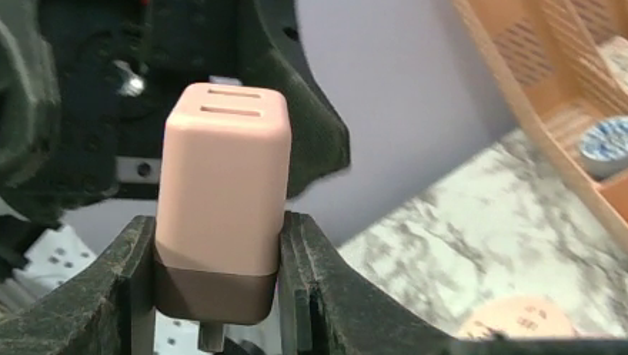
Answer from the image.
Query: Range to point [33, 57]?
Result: Roughly 6.0 in.
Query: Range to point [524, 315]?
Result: Roughly 22.8 in.
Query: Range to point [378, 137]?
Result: Roughly 33.2 in.
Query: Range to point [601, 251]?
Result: Roughly 24.5 in.
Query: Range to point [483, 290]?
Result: Roughly 26.2 in.
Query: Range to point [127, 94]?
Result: Roughly 9.2 in.
